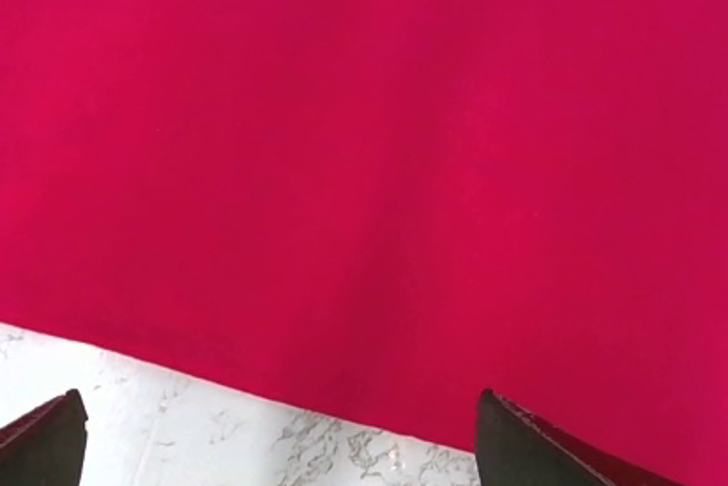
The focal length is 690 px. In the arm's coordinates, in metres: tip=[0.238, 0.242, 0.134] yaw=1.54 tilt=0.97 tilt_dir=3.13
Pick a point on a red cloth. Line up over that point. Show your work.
Red cloth: at (370, 156)
Going straight down, the gripper lands at: (285, 403)
Offset right in the image ≈ 0.034 m
Offset up in the image ≈ 0.098 m
Image right, in the arm's axes = (cos(yaw), sin(yaw)) = (cos(1.54), sin(1.54)) = (0.031, 1.000)
Image up, in the arm's axes = (-sin(yaw), cos(yaw)) = (-1.000, 0.031)
Move = offset right * image right + offset up * image up = 0.034 * (0.031, 1.000) + 0.098 * (-1.000, 0.031) = (-0.097, 0.037) m
Goal = tip + move = (0.238, 0.242) + (-0.097, 0.037) = (0.141, 0.279) m
Length of the move = sqrt((-0.097)^2 + 0.037^2) = 0.104 m
Lined up before moving (within 0.02 m)? 0.104 >= 0.02, so no
